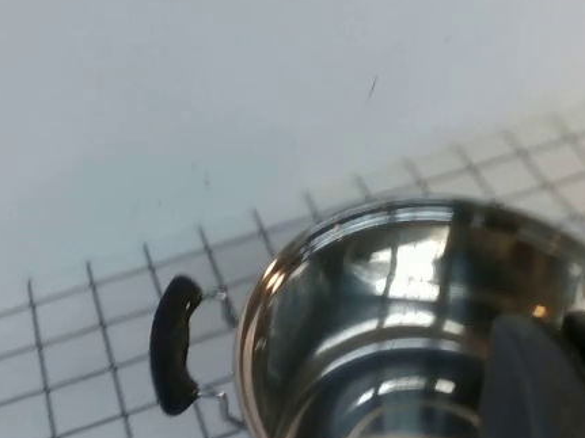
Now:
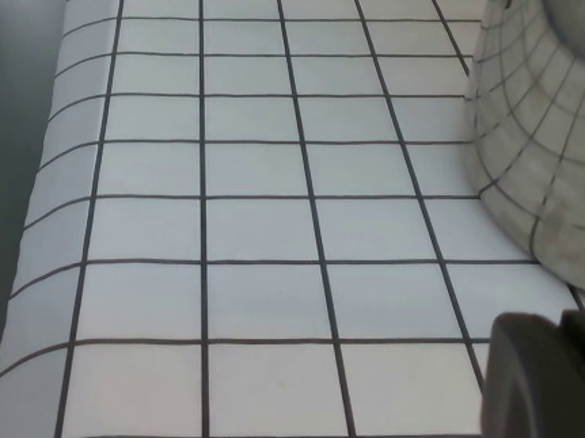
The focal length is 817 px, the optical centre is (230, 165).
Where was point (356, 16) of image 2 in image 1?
hidden
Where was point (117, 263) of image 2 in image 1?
out of view
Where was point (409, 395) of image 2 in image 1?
out of view
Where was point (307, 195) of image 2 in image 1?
out of view
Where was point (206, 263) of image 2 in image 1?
out of view
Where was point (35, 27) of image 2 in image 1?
out of view
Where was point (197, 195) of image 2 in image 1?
out of view
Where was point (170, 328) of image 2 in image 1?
out of view
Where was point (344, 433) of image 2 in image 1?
out of view
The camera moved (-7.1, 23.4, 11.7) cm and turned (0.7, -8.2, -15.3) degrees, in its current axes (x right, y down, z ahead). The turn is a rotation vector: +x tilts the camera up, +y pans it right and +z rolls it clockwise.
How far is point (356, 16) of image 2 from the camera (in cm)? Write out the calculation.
Match in image 1: hidden, so can't triangulate
Estimated depth: about 51.0 cm
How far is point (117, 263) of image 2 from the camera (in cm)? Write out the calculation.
Match in image 1: out of view, so can't triangulate
Estimated depth: about 34.7 cm
